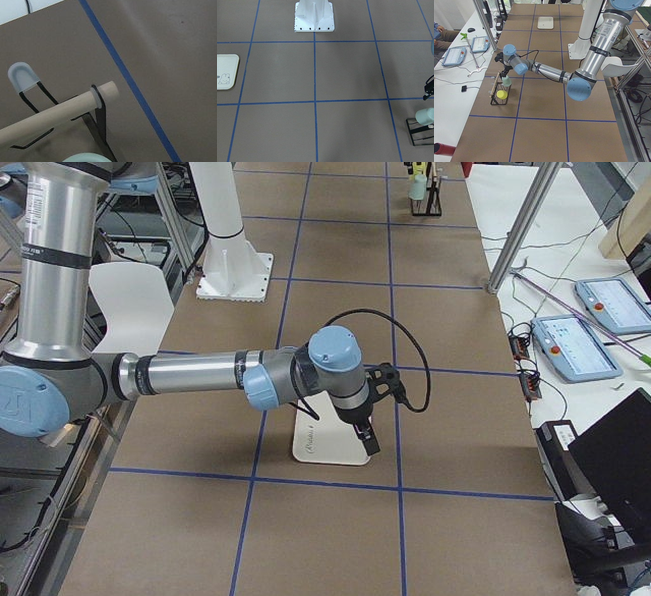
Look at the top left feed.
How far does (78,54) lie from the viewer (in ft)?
1.410

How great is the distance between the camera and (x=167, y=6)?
0.466m

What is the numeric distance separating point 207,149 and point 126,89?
0.135 m

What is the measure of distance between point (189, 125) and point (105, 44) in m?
0.168

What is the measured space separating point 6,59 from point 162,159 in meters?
0.258

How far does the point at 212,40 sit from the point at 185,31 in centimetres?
4.4

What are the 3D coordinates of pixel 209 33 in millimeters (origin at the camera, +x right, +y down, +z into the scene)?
(154, -72, 448)

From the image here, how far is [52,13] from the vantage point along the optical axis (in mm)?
456

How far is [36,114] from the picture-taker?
20.8cm

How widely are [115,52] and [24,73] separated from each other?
0.685ft

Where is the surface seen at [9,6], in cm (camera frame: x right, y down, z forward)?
(-19.0, -14.4, 58.3)

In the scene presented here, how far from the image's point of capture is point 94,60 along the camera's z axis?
1.398ft

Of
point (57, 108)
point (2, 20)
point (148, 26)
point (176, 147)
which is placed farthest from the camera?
point (2, 20)

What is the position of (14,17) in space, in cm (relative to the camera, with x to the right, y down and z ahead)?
(-17.8, -12.1, 57.4)

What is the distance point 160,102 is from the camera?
403 millimetres

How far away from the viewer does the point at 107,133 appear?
384 mm

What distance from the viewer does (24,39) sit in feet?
1.435

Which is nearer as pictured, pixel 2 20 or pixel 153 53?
pixel 153 53

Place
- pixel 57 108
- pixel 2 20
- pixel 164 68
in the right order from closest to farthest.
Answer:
pixel 57 108, pixel 164 68, pixel 2 20

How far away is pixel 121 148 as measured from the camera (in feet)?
1.235

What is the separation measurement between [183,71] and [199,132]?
0.092m

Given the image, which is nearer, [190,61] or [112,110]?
[112,110]

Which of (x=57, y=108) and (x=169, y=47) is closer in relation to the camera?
(x=57, y=108)
